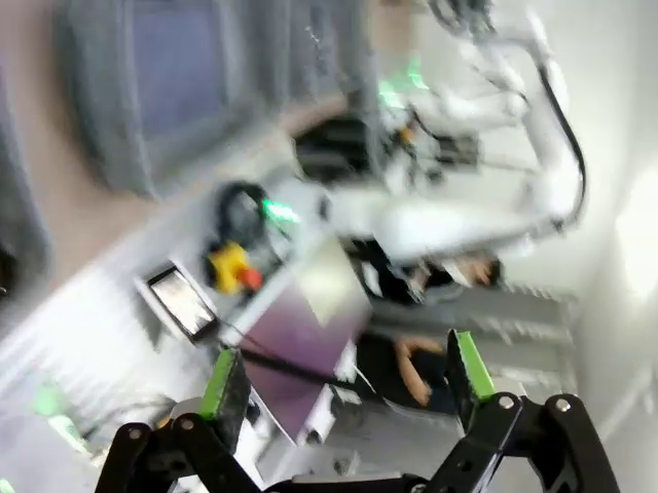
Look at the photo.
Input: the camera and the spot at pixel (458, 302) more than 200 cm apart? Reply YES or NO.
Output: YES
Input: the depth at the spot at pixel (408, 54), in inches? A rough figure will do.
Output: 95 in
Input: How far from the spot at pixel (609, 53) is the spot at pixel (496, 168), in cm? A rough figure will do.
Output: 156 cm
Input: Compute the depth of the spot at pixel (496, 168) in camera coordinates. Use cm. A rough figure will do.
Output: 316 cm
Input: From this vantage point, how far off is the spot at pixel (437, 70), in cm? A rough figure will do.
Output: 301 cm
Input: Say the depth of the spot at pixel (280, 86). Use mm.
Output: 503 mm
